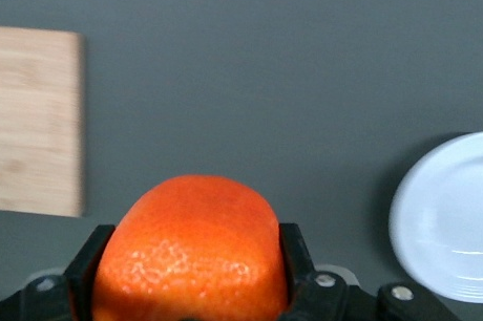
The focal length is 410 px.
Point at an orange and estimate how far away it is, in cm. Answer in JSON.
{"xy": [191, 279], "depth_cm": 11.1}
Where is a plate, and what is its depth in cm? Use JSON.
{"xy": [474, 216], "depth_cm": 49.6}
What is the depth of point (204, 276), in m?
0.111
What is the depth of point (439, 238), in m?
0.495
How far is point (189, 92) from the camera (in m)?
0.502
